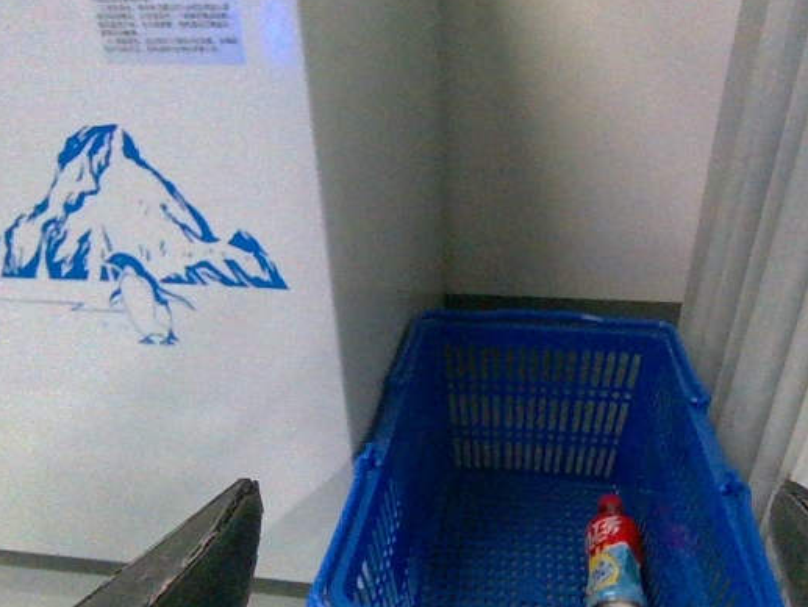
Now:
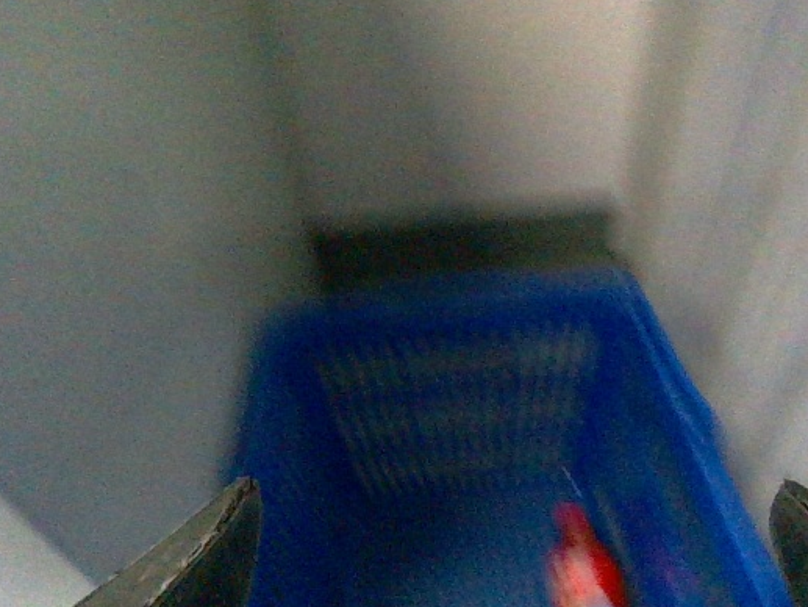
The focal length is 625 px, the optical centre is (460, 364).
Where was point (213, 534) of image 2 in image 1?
on the gripper
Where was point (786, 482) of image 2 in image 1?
on the gripper
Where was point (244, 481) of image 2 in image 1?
on the gripper
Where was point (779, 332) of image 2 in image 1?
out of view
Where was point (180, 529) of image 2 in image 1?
on the gripper
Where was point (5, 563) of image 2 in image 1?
out of view
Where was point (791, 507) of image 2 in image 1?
on the gripper
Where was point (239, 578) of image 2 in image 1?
on the gripper
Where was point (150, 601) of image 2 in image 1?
on the gripper
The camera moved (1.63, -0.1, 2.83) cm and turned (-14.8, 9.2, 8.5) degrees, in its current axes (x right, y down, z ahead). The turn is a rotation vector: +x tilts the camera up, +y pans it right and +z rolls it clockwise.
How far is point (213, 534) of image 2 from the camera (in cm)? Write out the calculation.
Match in image 1: it moves with the camera, so can't triangulate
Estimated depth ≈ 8.3 cm
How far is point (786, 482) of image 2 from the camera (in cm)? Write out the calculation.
Match in image 1: it moves with the camera, so can't triangulate
Estimated depth ≈ 9.8 cm
